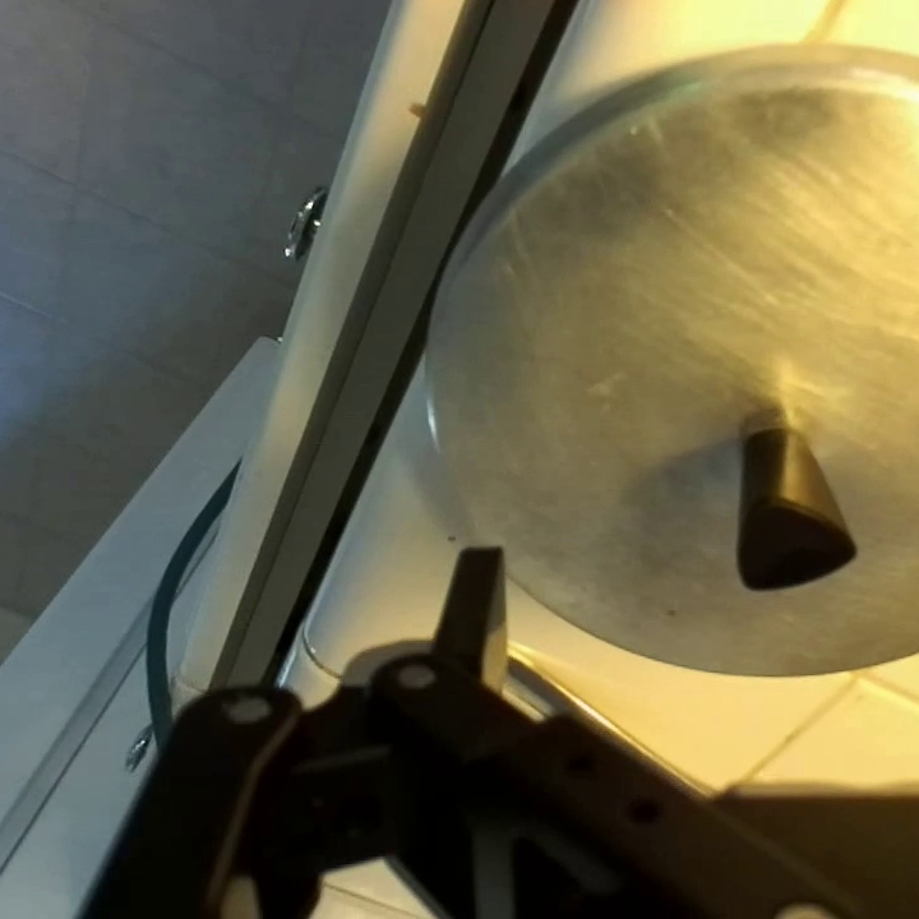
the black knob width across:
0.7 inches
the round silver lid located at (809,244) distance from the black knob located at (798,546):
2.2 inches
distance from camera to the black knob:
6.8 inches
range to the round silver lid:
6.9 inches
